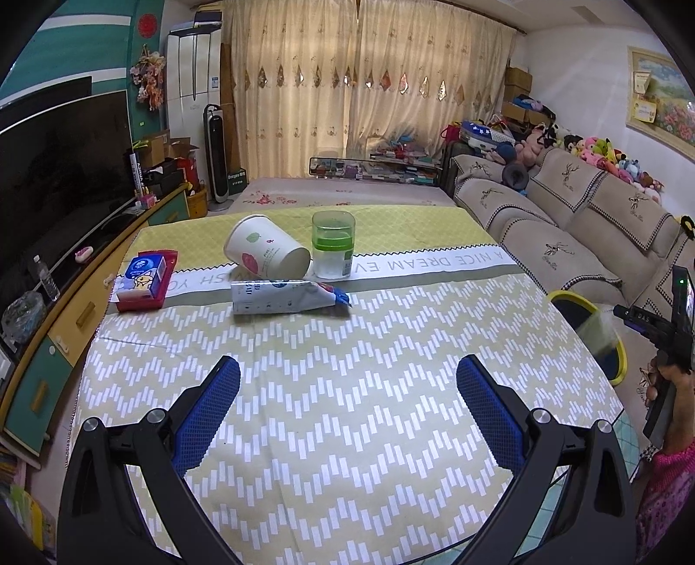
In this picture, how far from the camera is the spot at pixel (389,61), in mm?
It's roughly 1919 mm from the lens.
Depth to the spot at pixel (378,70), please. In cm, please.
The camera is 199.9 cm from the spot at pixel (378,70).
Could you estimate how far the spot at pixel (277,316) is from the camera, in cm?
27.2 cm or so.
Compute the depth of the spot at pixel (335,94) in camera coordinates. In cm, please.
Its depth is about 220.0 cm.
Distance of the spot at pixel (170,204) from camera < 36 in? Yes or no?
no
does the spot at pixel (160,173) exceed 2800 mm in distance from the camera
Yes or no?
no
